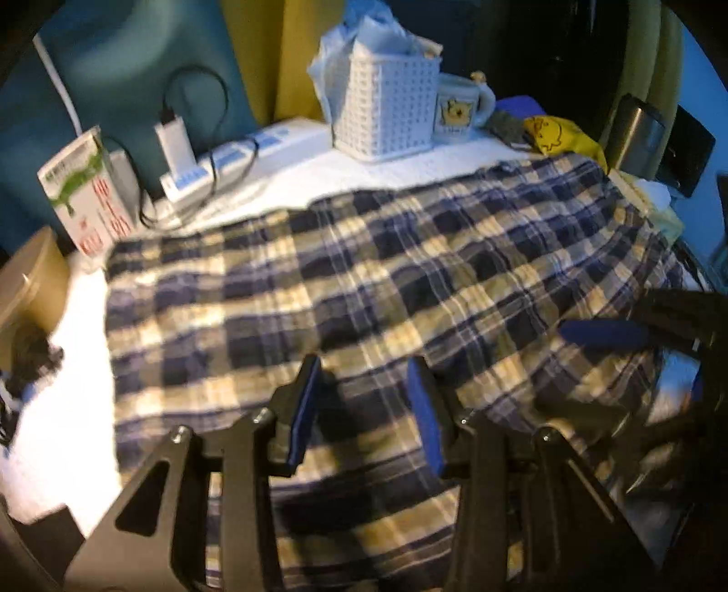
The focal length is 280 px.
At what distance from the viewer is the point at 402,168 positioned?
0.260 meters

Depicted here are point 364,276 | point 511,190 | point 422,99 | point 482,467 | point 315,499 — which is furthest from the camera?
point 422,99

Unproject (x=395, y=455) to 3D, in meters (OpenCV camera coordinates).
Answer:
(0.015, 0.070, 0.106)

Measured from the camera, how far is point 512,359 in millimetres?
126

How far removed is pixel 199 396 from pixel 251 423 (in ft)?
0.226

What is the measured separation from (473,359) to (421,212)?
10.6cm

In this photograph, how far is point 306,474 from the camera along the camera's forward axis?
0.334 feet

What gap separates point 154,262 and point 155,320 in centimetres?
4.3

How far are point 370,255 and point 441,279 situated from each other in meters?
0.044

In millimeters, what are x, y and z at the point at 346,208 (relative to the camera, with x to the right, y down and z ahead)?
(-10, -59, 184)

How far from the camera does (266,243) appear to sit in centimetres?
16.8

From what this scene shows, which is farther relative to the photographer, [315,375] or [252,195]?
[252,195]

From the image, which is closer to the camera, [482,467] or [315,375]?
[482,467]

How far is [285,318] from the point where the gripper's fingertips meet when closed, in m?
0.047

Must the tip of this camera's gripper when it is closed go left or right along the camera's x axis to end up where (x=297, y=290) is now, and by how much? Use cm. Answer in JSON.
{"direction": "left", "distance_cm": 3.5}

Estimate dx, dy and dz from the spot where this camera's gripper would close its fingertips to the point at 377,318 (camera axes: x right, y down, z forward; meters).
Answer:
(0.009, -0.022, 0.010)

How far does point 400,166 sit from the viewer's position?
0.261m

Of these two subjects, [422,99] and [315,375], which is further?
[422,99]

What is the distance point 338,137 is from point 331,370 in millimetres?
256

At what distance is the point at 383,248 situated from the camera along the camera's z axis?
0.541 feet

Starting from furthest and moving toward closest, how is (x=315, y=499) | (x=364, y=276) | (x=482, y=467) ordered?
(x=364, y=276)
(x=315, y=499)
(x=482, y=467)

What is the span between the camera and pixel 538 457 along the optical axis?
0.193ft

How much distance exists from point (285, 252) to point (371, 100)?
16.3cm

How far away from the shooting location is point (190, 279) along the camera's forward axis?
0.154 m

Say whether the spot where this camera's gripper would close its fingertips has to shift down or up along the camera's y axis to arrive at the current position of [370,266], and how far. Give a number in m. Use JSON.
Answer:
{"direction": "up", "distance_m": 0.051}

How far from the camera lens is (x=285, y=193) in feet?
0.768

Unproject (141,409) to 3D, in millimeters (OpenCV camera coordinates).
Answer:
(-124, 65, 110)
